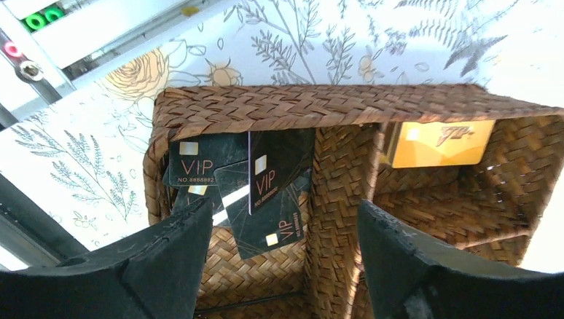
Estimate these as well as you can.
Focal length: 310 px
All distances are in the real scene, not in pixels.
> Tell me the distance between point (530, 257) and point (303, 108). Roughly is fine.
41 centimeters
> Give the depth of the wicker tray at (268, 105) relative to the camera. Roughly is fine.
16 centimeters
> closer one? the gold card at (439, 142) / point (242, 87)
Point (242, 87)
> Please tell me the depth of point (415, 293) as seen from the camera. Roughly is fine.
8 centimeters
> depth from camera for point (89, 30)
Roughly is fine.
19 centimeters
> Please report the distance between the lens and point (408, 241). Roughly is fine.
9 centimeters
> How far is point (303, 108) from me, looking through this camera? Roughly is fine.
15 centimeters
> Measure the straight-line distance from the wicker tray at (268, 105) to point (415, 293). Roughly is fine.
11 centimeters
